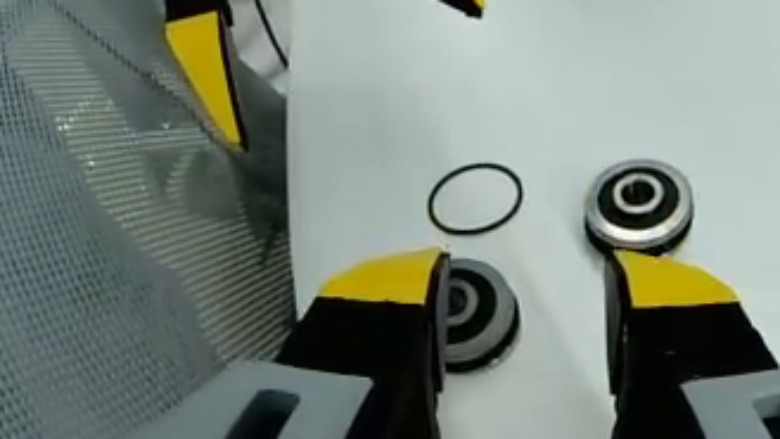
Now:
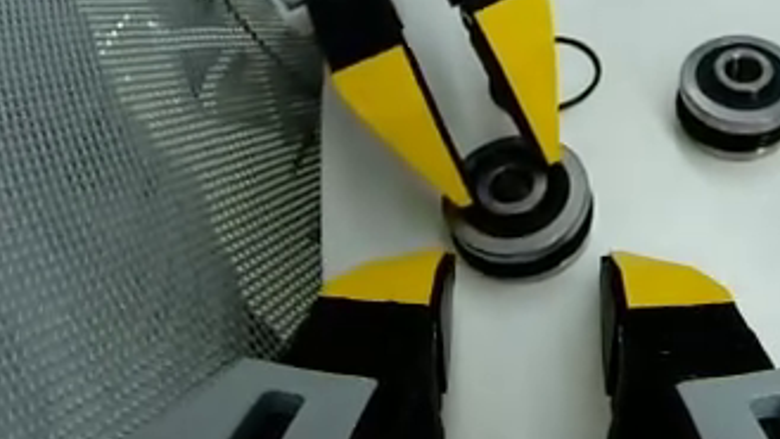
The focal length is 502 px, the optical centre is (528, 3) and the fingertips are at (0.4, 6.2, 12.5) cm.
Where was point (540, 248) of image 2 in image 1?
[477, 348]
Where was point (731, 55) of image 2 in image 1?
[627, 181]
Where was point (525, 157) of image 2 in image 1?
[460, 276]
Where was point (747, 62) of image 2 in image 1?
[641, 186]
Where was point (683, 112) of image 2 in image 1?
[590, 233]
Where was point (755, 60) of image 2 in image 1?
[648, 183]
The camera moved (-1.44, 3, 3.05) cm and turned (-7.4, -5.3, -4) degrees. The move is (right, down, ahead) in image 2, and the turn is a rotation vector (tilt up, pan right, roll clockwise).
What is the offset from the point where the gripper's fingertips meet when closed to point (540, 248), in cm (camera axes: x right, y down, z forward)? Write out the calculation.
Same point in image 1: (477, 348)
Lens distortion: too large to triangulate
Depth by eye ≈ 11.6 cm
Right of the camera ≈ 0.3 cm
Down from the camera ≈ 6.2 cm
Offset = (right, down, depth) - fingertips = (0.3, 6.2, 11.6) - (0.4, 6.2, 12.5) = (-0.1, 0.0, -0.9) cm
Would closing now pinch that exact spot? yes
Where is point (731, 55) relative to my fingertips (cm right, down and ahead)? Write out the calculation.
Same point in image 1: (627, 181)
Lens distortion: too large to triangulate
Depth by eye ≈ 15.4 cm
Right of the camera ≈ 6.6 cm
Down from the camera ≈ 1.7 cm
Offset = (right, down, depth) - fingertips = (6.6, 1.7, 15.4) - (0.4, 6.2, 12.5) = (6.2, -4.5, 2.9) cm
Would closing now pinch that exact spot? no
